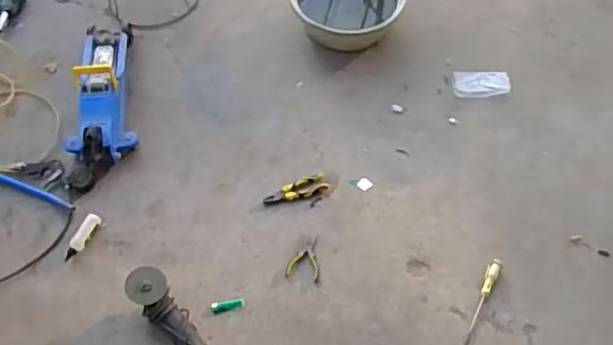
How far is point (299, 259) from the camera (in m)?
1.652
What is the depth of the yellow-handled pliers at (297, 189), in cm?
175.7
